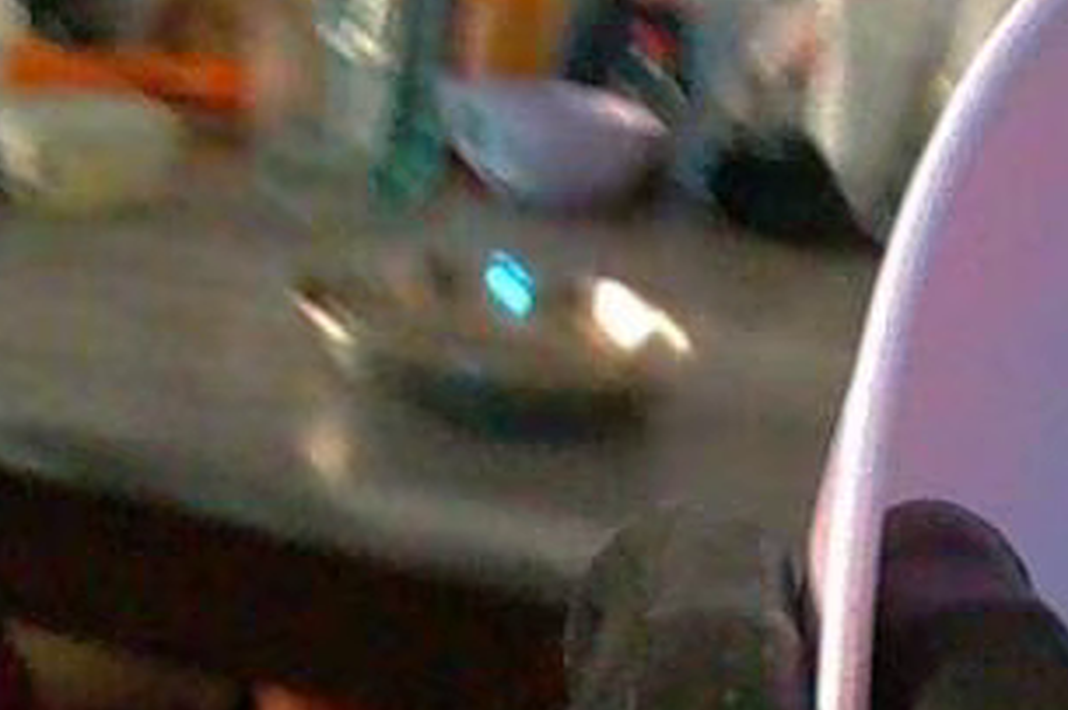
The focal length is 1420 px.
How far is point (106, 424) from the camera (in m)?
0.45
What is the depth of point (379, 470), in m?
0.46
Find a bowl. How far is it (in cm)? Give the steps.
Position in the image: (544, 141)
Edges: (456, 145), (667, 145)
Span in pixels = 667 - 456 = 211 px
True span ≈ 13.8 cm
Depth = focal length × true span / span in pixels = 1420 × 13.8 / 211 = 92.9 cm
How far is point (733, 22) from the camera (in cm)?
102.6
